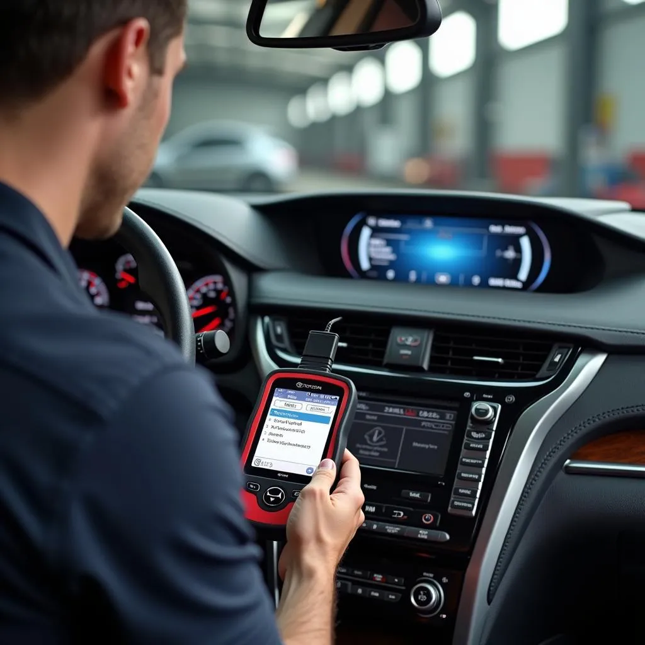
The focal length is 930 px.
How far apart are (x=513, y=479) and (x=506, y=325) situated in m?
0.37

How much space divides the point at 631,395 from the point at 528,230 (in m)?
0.58

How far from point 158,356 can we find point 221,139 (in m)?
19.7

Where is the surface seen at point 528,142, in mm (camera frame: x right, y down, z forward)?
(4034, -3527, 18297)

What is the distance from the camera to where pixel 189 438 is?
76 cm

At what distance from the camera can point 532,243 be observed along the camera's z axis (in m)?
2.44

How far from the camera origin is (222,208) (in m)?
2.65

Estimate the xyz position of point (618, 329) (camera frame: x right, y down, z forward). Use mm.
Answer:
(656, 15, 2070)

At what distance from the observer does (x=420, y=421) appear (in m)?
2.14

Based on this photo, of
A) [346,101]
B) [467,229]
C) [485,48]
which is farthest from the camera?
[346,101]

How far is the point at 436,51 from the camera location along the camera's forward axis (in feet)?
75.1

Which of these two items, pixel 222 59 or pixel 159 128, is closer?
pixel 159 128

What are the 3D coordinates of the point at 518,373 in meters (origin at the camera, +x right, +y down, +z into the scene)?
(0.45, 0.12, 2.14)

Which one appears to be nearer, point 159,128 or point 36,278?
point 36,278

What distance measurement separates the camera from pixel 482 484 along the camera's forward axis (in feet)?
6.63

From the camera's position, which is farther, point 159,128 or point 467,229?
point 467,229

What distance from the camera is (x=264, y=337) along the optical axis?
96.8 inches

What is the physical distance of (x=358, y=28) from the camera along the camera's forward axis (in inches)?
62.4

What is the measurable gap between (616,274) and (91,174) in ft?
5.48

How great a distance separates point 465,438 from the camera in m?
2.06

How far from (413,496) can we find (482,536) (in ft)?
0.58

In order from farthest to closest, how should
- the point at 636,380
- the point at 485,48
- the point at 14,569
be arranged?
1. the point at 485,48
2. the point at 636,380
3. the point at 14,569

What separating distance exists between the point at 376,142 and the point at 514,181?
9.94 meters
